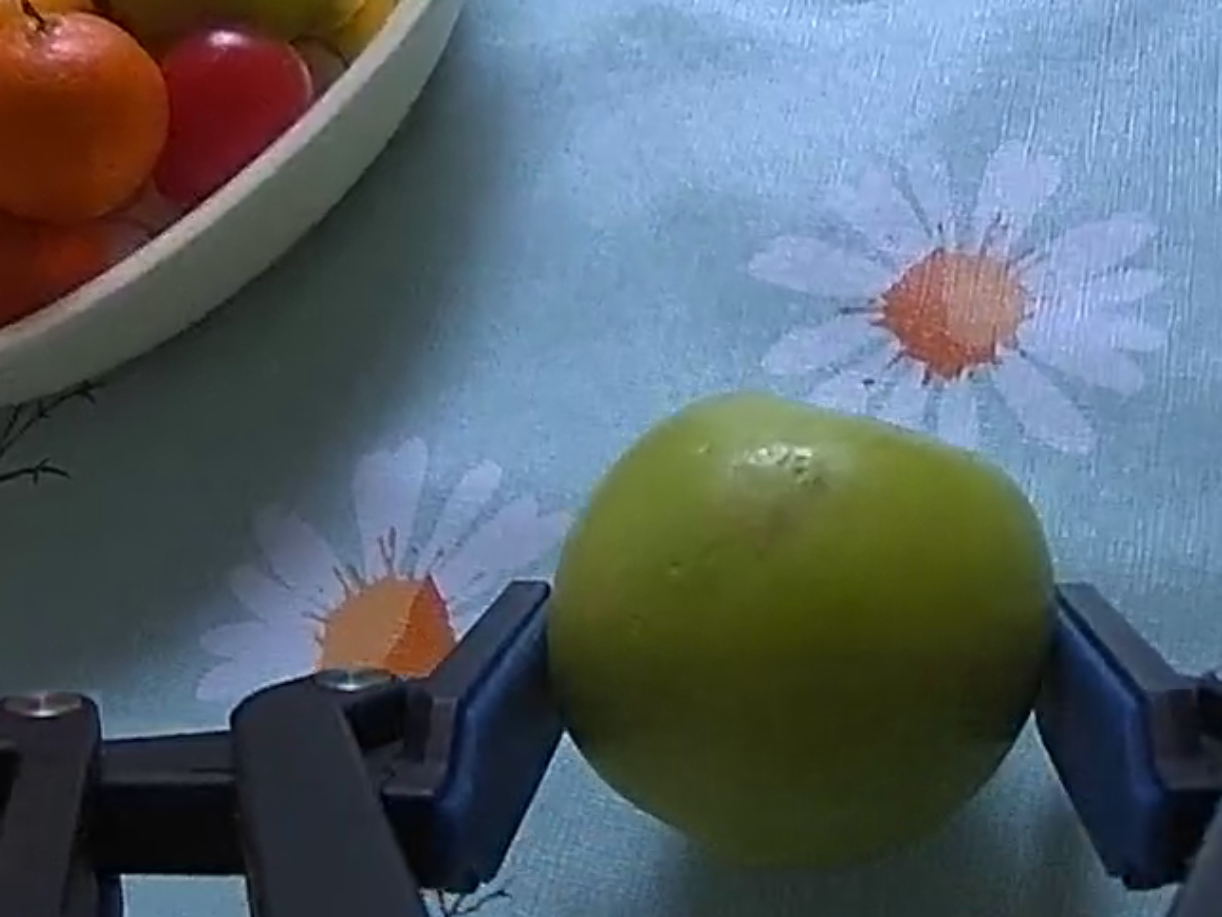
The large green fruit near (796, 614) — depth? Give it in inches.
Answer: The depth of the large green fruit near (796, 614) is 4.6 inches.
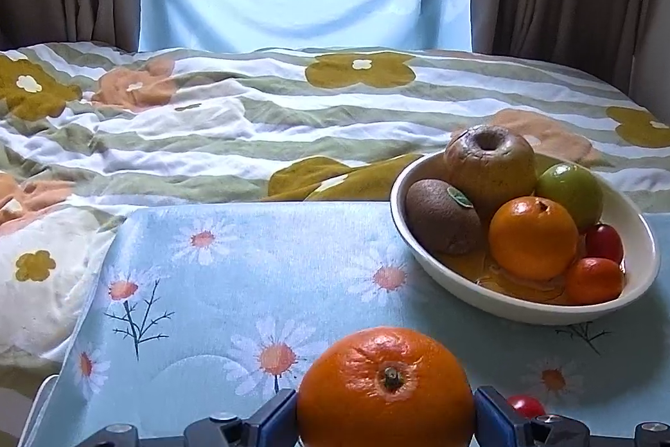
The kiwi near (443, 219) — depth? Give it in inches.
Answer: The depth of the kiwi near (443, 219) is 12.1 inches.
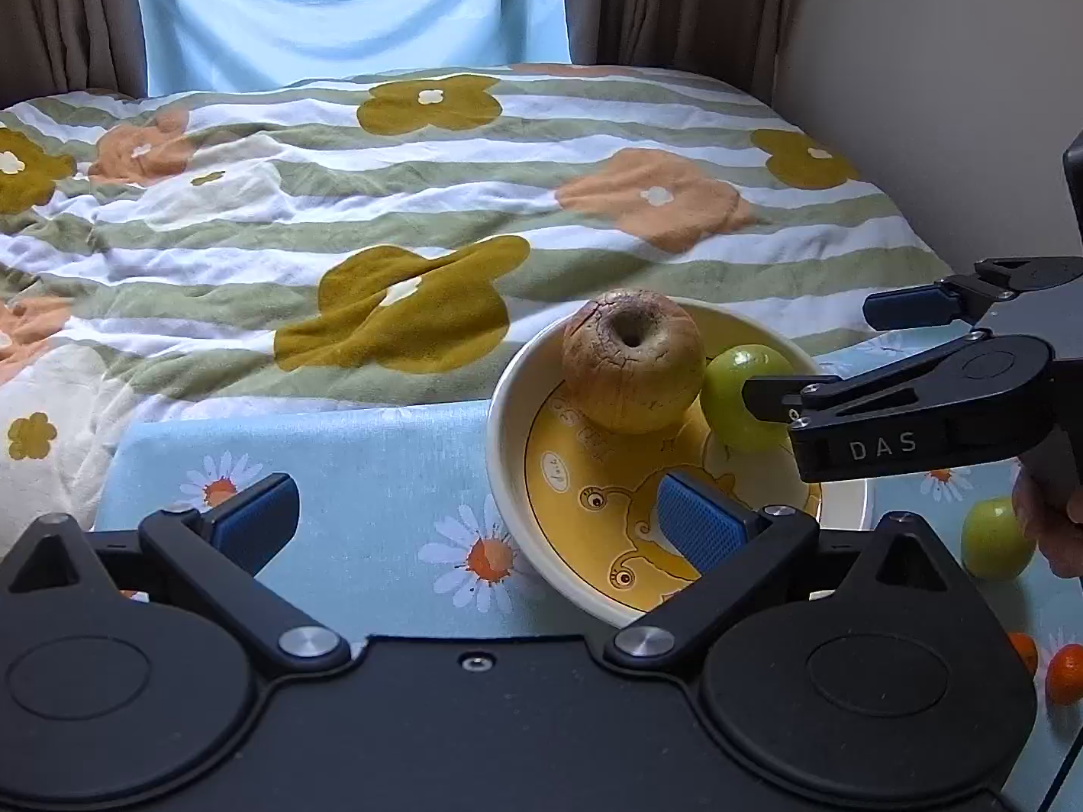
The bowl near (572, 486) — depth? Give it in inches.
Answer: The depth of the bowl near (572, 486) is 10.5 inches.
